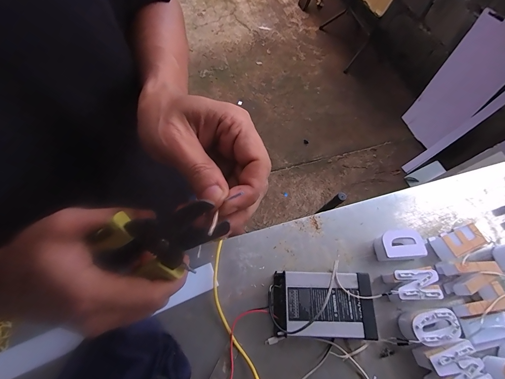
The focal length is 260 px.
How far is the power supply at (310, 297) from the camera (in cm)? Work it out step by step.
Endpoints: (272, 304), (374, 307)
Physical size ≈ 19.3 cm
Apparent size = √((374 − 272)² + (307 − 304)²) = 102 px
Distance from the camera = focal length × physical size / apparent size = 260 × 19.3 / 102 = 49.2 cm
